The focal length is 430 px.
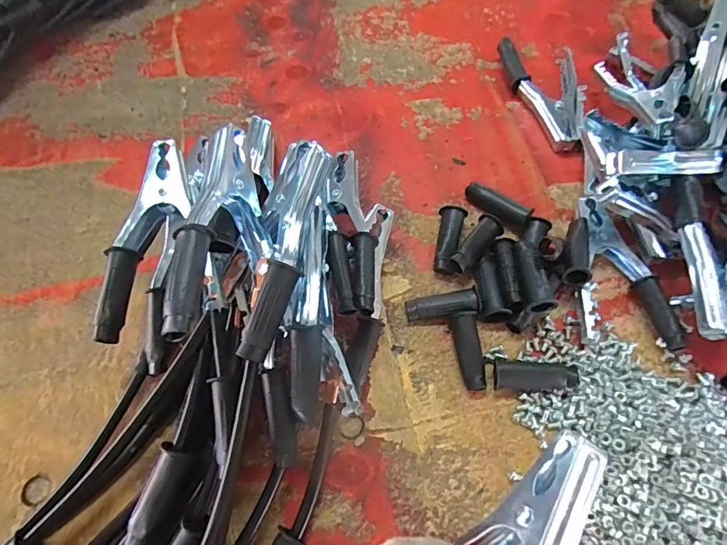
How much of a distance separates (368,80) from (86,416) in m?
0.422

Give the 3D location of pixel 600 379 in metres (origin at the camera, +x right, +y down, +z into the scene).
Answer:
(0.187, 0.084, 0.341)

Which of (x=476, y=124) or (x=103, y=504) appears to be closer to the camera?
(x=103, y=504)

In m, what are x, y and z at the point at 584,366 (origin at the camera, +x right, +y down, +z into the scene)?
(0.178, 0.075, 0.348)

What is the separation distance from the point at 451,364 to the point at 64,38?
56.4 centimetres

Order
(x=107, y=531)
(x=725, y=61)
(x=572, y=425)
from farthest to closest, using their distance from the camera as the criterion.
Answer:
1. (x=725, y=61)
2. (x=572, y=425)
3. (x=107, y=531)

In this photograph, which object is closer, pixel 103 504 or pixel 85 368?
pixel 103 504

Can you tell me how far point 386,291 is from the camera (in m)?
0.380

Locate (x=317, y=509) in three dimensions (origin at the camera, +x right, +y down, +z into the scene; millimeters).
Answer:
(-33, 169, 308)

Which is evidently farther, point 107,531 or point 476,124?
point 476,124

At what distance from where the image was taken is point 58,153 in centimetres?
43.8

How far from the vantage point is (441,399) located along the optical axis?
0.342 meters

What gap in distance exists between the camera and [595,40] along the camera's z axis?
518mm

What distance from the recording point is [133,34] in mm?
519

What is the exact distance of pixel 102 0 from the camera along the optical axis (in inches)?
20.44

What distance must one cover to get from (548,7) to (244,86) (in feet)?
1.290

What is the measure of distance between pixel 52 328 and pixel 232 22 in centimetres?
40.3

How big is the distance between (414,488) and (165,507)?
167mm

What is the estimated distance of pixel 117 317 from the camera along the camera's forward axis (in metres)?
0.278

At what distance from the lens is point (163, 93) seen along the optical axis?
47.4 centimetres

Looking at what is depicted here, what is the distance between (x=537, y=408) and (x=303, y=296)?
0.202 meters

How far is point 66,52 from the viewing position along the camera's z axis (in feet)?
1.636

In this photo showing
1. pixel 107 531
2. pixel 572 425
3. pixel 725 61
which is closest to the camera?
pixel 107 531
